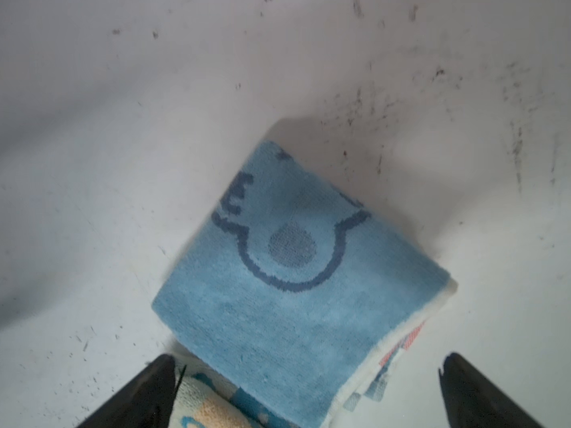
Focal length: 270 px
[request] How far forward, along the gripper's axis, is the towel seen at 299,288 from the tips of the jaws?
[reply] about 61 mm
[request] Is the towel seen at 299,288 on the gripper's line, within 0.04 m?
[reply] yes
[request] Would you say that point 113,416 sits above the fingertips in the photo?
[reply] no
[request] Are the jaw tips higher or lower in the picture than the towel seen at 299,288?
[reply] lower
